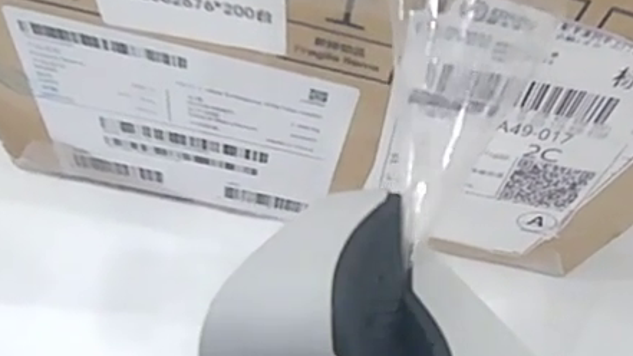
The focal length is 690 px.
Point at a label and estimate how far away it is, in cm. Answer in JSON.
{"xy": [160, 116], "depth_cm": 22.7}
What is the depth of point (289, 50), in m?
0.191
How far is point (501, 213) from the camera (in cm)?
26.0
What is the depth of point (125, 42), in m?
0.194
